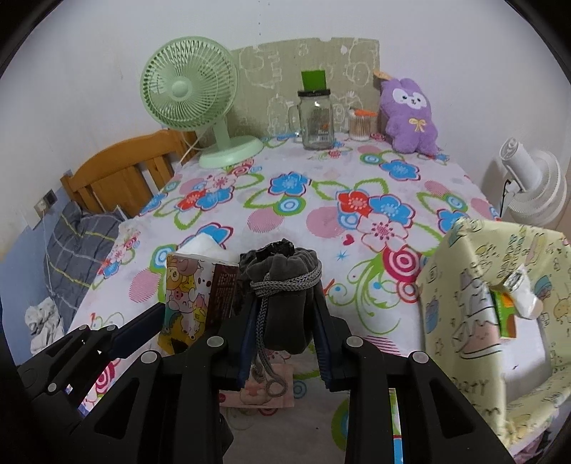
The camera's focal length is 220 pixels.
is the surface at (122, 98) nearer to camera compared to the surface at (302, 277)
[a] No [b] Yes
[a] No
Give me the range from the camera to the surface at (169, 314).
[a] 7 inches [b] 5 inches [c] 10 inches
[b] 5 inches
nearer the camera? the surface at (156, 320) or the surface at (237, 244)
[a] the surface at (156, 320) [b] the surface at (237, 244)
[a] the surface at (156, 320)
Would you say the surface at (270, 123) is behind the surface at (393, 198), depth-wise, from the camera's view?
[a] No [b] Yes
[b] Yes
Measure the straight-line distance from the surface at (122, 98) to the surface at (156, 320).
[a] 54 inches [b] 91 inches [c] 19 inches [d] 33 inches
[d] 33 inches
